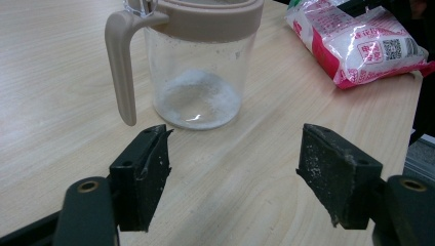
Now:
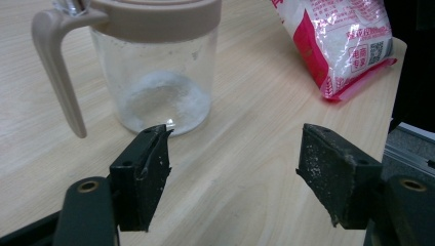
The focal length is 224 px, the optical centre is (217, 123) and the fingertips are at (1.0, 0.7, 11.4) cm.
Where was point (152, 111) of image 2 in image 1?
[187, 105]
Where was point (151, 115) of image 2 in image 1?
[186, 109]
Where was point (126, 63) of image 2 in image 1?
[176, 58]
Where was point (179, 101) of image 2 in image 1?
[210, 98]
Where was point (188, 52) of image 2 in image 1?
[232, 52]
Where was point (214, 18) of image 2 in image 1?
[256, 23]
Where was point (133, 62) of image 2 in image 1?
[183, 58]
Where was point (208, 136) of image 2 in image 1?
[240, 131]
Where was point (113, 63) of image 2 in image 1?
[163, 58]
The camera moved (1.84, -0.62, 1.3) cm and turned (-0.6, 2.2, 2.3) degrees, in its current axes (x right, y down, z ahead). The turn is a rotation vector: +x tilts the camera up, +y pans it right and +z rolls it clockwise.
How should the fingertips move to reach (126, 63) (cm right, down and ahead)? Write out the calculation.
In image 1: (176, 58)
Lens distortion: small
Without the rotation = (176, 58) rotated by (0.6, -2.2, -2.3) degrees = (164, 57)
Disparity in x = 164 − 126 = 38 px
Pixels from centre = 164 − 217 = -53 px
Depth = (focal length × move right − pixels from centre × move ahead) / disparity = (224 × 1.84 − (-53) × 1.3) / 38 = (412.16 − (-68.9)) / 38 = 481.06 / 38 = 12.7 cm
Right of the camera = (x − centre x) × depth / focal length = (126 − 217) × 12.7 / 224 = -5.2 cm
Down from the camera = (y − centre y) × depth / focal length = (63 − 123) × 12.7 / 224 = -3.4 cm
From the fingertips = (right, down, depth) − fingertips = (-5.2, -3.4, 12.7) − (1.0, 0.7, 11.4) = (-6.2, -4.1, 1.3) cm
Between the fingers? no
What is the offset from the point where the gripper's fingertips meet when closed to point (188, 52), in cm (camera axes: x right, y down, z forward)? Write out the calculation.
In image 1: (232, 52)
Lens distortion: small
Without the rotation = (232, 52) rotated by (0.6, -2.2, -2.3) degrees = (221, 49)
Disparity in x = 221 − 188 = 33 px
Pixels from centre = 221 − 217 = 4 px
Depth = (focal length × move right − pixels from centre × move ahead) / disparity = (224 × 1.84 − 4 × 1.3) / 33 = (412.16 − 5.2) / 33 = 406.96 / 33 = 12.3 cm
Right of the camera = (x − centre x) × depth / focal length = (188 − 217) × 12.3 / 224 = -1.6 cm
Down from the camera = (y − centre y) × depth / focal length = (52 − 123) × 12.3 / 224 = -3.9 cm
From the fingertips = (right, down, depth) − fingertips = (-1.6, -3.9, 12.3) − (1.0, 0.7, 11.4) = (-2.6, -4.6, 0.9) cm
Between the fingers? no
